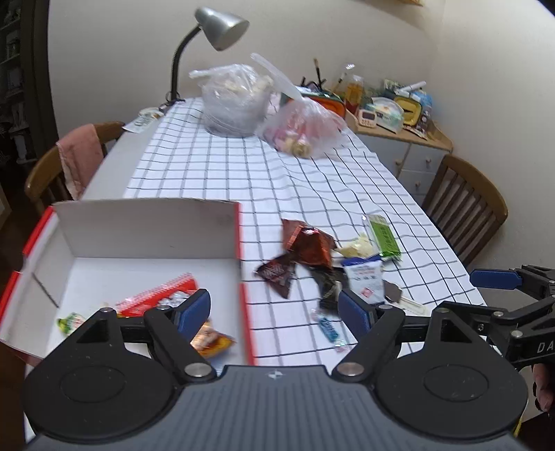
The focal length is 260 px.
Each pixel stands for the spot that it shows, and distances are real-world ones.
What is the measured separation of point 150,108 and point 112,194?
556mm

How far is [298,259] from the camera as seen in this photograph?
40.1 cm

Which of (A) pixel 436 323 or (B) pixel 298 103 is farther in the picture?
(B) pixel 298 103

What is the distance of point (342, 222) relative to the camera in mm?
494

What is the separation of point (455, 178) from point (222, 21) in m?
1.158

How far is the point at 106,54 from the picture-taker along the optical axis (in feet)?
2.320

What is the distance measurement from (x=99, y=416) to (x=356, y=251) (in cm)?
38.7

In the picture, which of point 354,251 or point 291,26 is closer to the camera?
point 354,251

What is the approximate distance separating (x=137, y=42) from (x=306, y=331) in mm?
1133

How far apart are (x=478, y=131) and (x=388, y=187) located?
2.406 feet

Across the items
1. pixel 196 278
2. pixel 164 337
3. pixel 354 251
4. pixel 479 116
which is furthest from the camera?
pixel 479 116

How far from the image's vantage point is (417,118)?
1.043 m

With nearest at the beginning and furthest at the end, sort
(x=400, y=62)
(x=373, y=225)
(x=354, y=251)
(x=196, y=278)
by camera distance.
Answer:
1. (x=196, y=278)
2. (x=354, y=251)
3. (x=373, y=225)
4. (x=400, y=62)

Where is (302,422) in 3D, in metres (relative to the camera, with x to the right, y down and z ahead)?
(0.006, 0.039, 0.042)

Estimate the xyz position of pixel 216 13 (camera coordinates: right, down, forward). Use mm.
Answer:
(-182, -675, 577)

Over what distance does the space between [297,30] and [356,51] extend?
11.50 inches

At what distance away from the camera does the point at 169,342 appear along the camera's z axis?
0.070 metres

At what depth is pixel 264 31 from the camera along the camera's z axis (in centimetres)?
82.4

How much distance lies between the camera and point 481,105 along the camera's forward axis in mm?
784

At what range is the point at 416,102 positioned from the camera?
0.996 meters

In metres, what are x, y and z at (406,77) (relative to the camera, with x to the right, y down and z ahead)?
(0.677, -0.792, 1.045)

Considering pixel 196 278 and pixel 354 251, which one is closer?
pixel 196 278

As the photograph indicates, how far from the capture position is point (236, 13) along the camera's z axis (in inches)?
29.33
